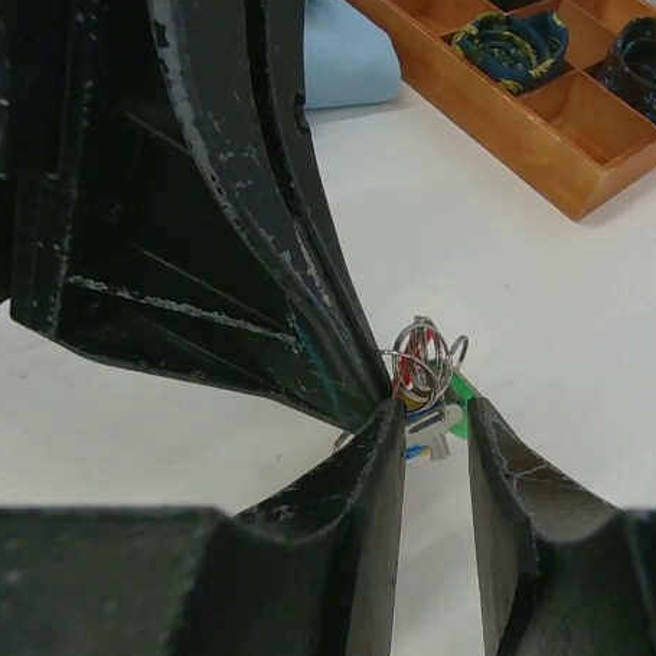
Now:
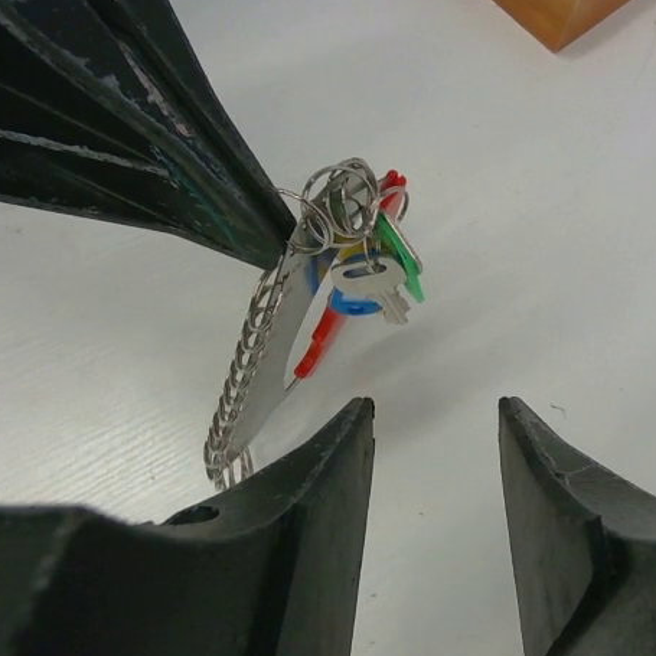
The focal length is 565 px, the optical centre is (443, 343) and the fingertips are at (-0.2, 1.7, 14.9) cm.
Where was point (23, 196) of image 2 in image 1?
[133, 360]
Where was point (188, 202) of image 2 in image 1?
[302, 368]
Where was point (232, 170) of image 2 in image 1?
[355, 337]
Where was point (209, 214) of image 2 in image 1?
[322, 380]
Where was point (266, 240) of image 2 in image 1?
[373, 407]
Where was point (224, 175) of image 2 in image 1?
[350, 342]
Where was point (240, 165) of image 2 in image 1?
[360, 332]
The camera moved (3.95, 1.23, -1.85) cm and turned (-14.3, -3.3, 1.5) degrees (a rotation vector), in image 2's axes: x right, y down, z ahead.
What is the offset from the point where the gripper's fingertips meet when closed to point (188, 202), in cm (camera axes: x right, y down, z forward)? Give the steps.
In image 1: (302, 368)
Lens distortion: small
With the camera's turn undone = (302, 368) rotated by (14.3, 3.3, -1.5) degrees = (333, 229)
Parallax in x = 333 - 188 = 145 px
Pixels from centre = 333 - 443 = -110 px
Depth = (focal length * move right - pixels from centre * move ahead) / parallax = (565 * 3.95 - (-110) * (-1.85)) / 145 = (2231.75 - 203.5) / 145 = 2028.25 / 145 = 14.0 cm
Right of the camera = (x - centre x) * depth / focal length = (188 - 443) * 14.0 / 565 = -6.3 cm
Down from the camera = (y - centre y) * depth / focal length = (202 - 343) * 14.0 / 565 = -3.5 cm
Offset = (right, down, depth) - fingertips = (-6.3, -3.5, 14.0) - (-0.2, 1.7, 14.9) = (-6.1, -5.2, -0.9) cm
If I closed now, would that point be between the fingertips? no
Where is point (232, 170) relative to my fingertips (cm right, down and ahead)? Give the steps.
In image 1: (355, 337)
Lens distortion: small
With the camera's turn undone = (355, 337) rotated by (14.3, 3.3, -1.5) degrees = (384, 195)
Parallax in x = 384 - 232 = 152 px
Pixels from centre = 384 - 443 = -59 px
Depth = (focal length * move right - pixels from centre * move ahead) / parallax = (565 * 3.95 - (-59) * (-1.85)) / 152 = (2231.75 - 109.15) / 152 = 2122.6 / 152 = 14.0 cm
Right of the camera = (x - centre x) * depth / focal length = (232 - 443) * 14.0 / 565 = -5.2 cm
Down from the camera = (y - centre y) * depth / focal length = (170 - 343) * 14.0 / 565 = -4.3 cm
Offset = (right, down, depth) - fingertips = (-5.2, -4.3, 14.0) - (-0.2, 1.7, 14.9) = (-5.0, -6.0, -0.9) cm
If I closed now, would that point be between the fingertips? no
